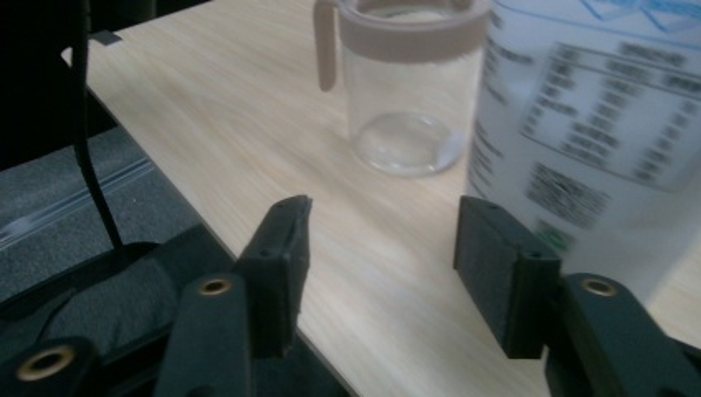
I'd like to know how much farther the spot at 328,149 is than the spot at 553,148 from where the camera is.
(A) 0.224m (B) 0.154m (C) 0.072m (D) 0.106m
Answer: (B) 0.154m
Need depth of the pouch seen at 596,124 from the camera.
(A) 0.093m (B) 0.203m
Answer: (A) 0.093m
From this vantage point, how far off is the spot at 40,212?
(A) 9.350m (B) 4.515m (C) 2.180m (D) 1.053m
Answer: (D) 1.053m
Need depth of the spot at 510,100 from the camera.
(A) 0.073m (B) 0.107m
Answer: (B) 0.107m
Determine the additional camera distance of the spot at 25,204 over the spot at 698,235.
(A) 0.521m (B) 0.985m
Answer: (B) 0.985m
